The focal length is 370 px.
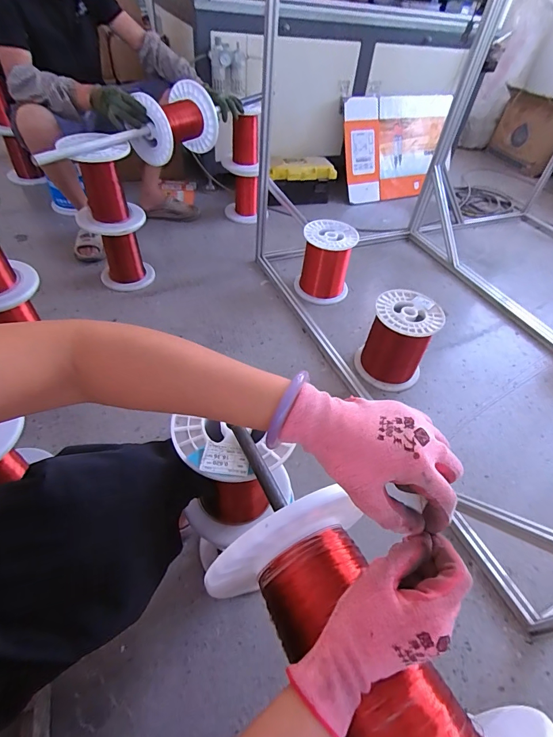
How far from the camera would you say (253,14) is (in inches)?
57.39

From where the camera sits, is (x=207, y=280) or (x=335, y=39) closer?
(x=207, y=280)

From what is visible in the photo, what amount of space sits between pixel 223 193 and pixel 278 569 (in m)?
1.950

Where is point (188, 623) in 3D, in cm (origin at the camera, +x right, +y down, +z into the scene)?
(-16.8, 49.0, 71.1)

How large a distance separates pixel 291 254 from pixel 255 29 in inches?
33.63

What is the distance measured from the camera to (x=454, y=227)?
1851 mm

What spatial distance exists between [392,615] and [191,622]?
60.4 cm

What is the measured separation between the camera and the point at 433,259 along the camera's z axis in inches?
64.29

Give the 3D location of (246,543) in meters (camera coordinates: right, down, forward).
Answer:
(-0.026, 0.155, 0.327)

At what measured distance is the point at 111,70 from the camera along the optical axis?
1.748 meters

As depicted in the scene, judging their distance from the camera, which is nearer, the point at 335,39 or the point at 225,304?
the point at 225,304

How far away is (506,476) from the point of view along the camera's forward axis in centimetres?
97.2

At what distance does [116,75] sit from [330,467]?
219.5cm

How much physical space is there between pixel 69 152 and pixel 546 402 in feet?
5.188

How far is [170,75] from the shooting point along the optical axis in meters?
1.491

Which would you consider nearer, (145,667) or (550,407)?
(145,667)

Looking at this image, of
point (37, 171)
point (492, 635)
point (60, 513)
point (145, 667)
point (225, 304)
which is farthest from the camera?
point (37, 171)

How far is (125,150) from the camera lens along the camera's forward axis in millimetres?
1119

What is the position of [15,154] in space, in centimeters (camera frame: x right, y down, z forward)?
(-121.5, -99.7, 178.3)

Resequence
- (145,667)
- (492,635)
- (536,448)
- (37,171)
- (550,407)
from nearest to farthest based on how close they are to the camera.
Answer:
(145,667)
(492,635)
(536,448)
(550,407)
(37,171)

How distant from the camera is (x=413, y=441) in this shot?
0.271 meters

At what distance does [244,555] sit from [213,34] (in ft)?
6.119

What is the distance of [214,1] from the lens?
4.741 feet
